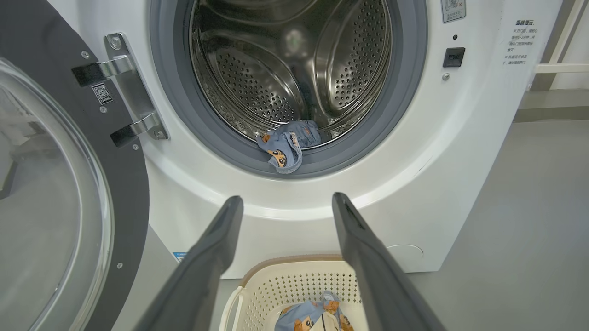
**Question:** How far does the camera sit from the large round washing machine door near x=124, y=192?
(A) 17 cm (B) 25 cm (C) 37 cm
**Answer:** B

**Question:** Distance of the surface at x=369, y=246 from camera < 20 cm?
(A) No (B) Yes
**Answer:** B

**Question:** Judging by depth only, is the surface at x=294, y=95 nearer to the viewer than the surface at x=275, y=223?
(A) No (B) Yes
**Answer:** A

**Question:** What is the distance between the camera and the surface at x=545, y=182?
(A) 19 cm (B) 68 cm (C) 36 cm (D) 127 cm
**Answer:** B

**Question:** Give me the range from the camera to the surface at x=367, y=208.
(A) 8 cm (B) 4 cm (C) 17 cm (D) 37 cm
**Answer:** D

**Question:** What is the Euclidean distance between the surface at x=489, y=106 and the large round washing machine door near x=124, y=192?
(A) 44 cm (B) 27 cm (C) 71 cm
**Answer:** A

